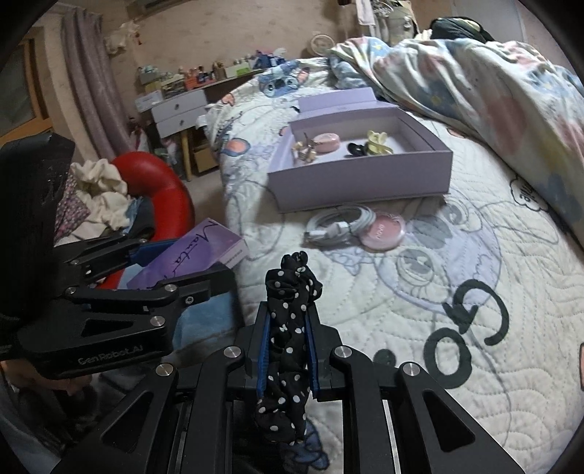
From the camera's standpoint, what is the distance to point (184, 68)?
4.211 feet

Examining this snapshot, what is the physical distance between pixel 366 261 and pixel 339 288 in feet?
0.135

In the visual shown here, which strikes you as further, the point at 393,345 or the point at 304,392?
the point at 393,345

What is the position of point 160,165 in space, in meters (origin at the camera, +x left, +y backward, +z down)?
(0.526, -0.773, -0.343)

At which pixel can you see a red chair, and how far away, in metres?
(157,190), 0.771 metres

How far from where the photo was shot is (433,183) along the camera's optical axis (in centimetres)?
21.6

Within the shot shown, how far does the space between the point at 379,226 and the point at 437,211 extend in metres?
0.086

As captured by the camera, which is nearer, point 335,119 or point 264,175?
point 264,175

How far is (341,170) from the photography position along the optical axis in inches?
8.95

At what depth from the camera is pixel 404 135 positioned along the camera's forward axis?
33.9cm

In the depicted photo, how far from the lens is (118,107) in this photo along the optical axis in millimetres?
1104

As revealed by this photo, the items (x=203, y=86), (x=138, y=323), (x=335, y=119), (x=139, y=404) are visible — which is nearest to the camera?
(x=139, y=404)

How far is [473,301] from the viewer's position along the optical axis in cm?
14.6

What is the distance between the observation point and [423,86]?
1.251ft

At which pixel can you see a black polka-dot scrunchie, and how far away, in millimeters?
[290, 321], 99 millimeters

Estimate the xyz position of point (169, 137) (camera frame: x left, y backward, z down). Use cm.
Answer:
(86.3, -132.5, -81.3)

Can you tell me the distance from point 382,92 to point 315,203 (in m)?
0.594

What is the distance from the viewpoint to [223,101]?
0.646 m

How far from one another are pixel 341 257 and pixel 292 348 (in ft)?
0.450
